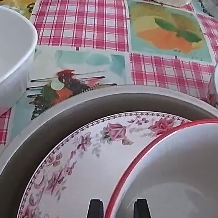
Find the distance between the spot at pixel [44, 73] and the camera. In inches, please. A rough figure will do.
10 in.

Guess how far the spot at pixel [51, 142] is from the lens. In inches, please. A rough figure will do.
6 in.

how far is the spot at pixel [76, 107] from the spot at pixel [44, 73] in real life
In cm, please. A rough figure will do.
10 cm.

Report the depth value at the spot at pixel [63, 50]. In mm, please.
266 mm.

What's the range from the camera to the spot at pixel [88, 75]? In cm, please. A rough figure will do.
25 cm.

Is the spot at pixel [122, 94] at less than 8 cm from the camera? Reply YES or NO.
NO.

